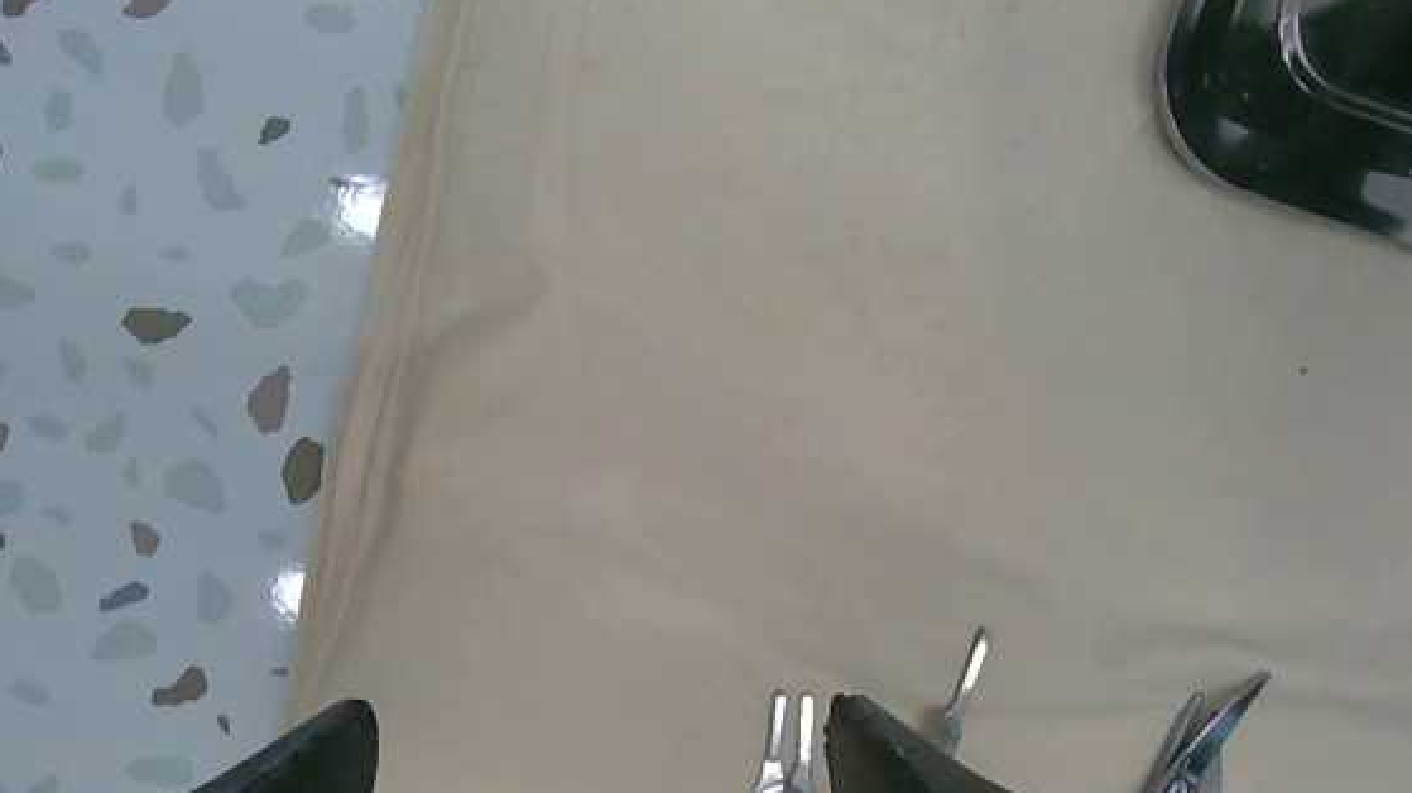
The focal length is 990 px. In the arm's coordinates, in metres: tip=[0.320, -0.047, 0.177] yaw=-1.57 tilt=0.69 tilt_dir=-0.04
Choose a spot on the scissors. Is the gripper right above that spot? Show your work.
Scissors: at (1183, 779)
Where the gripper would land: (608, 545)
Gap right in the picture ~ 0.192 m
Gap up in the picture ~ -0.079 m
Picture right, in the arm's axes = (cos(yaw), sin(yaw)) = (cos(-1.57), sin(-1.57)) = (0.001, -1.000)
Picture up, in the arm's axes = (-sin(yaw), cos(yaw)) = (1.000, 0.001)
Move = gap right * picture right + gap up * picture up = 0.192 * (0.001, -1.000) + (-0.079) * (1.000, 0.001) = (-0.079, -0.192) m
New position = tip + move = (0.320, -0.047) + (-0.079, -0.192) = (0.241, -0.239) m
Distance to move = sqrt((-0.079)**2 + (-0.192)**2) = 0.208 m
Lined up (within 0.02 m)? 0.208 >= 0.02, so no
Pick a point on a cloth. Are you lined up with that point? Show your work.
Cloth: at (819, 329)
Where the gripper would land: (608, 545)
Gap right in the picture ~ 0.064 m
Gap up in the picture ~ 0.067 m
Picture right, in the arm's axes = (cos(yaw), sin(yaw)) = (cos(-1.57), sin(-1.57)) = (0.001, -1.000)
Picture up, in the arm's axes = (-sin(yaw), cos(yaw)) = (1.000, 0.001)
Move = gap right * picture right + gap up * picture up = 0.064 * (0.001, -1.000) + 0.067 * (1.000, 0.001) = (0.067, -0.064) m
New position = tip + move = (0.320, -0.047) + (0.067, -0.064) = (0.387, -0.111) m
Distance to move = sqrt(0.067**2 + (-0.064)**2) = 0.093 m
Lined up (within 0.02 m)? 0.093 >= 0.02, so no
